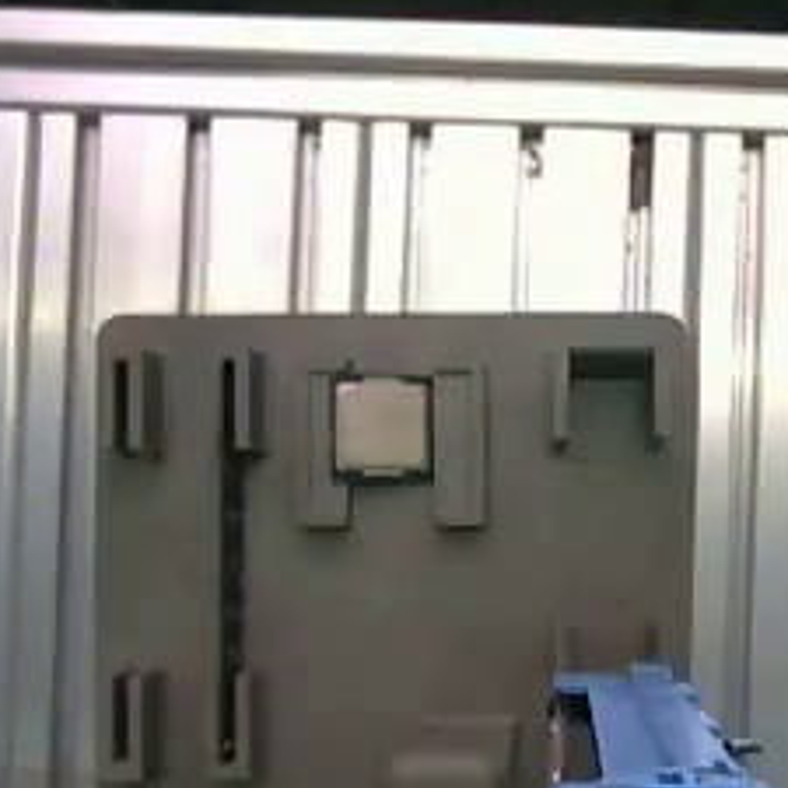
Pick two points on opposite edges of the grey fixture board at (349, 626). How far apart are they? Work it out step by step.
True size ~ 20.7 cm
Edges: (99, 626), (688, 626)
Size in the image = 688 - 99 = 589 px
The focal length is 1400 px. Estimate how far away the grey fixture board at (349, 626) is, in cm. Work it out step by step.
Depth = focal length * true size / size in the image = 1400 * 20.7 / 589 = 49.2 cm
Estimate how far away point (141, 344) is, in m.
0.48
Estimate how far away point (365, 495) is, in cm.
48.8
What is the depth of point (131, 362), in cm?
46.7
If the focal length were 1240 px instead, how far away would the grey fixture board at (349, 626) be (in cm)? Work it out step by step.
Depth = focal length * true size / size in the image = 1240 * 20.7 / 589 = 43.6 cm
